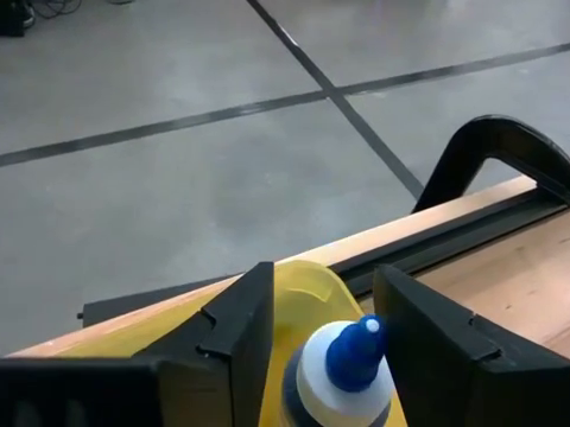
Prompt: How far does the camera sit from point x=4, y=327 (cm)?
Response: 103.6 centimetres

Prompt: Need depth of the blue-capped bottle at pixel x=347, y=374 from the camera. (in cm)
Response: 9.0 centimetres

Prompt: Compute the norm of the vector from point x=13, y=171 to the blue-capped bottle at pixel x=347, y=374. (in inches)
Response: 65.6 inches

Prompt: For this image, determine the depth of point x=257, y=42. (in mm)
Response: 2095 millimetres

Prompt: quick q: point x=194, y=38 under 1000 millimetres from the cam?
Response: No

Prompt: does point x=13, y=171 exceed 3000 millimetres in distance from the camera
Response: No

